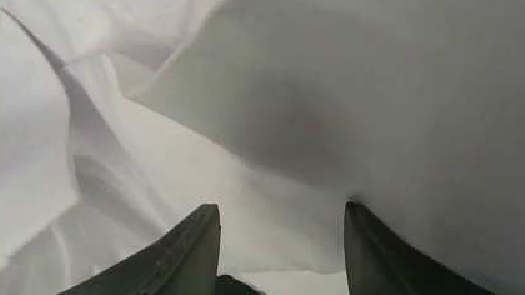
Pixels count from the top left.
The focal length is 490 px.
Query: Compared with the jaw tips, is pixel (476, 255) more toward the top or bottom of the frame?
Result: bottom
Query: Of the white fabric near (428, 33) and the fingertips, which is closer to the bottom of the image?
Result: the fingertips
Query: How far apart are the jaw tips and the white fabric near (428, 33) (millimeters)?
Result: 73 mm
